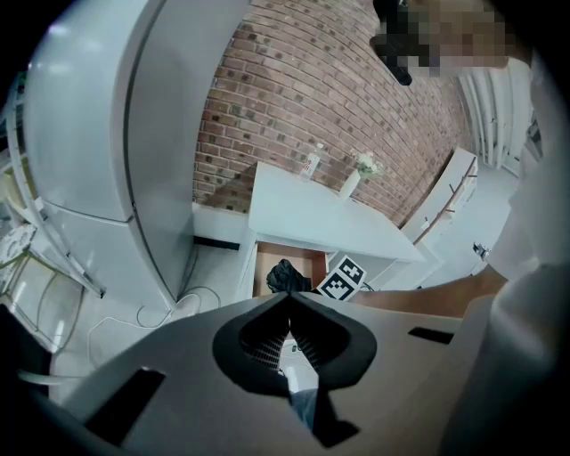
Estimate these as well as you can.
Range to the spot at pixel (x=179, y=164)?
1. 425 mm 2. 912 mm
1
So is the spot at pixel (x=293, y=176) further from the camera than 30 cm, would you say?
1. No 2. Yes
2
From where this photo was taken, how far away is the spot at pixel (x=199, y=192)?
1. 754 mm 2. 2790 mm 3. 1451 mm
1
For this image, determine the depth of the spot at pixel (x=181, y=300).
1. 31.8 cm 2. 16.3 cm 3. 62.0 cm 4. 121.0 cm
3
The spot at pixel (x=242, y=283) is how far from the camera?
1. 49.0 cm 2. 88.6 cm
1
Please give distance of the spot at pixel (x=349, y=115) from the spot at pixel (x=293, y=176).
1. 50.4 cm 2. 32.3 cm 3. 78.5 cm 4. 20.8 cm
1
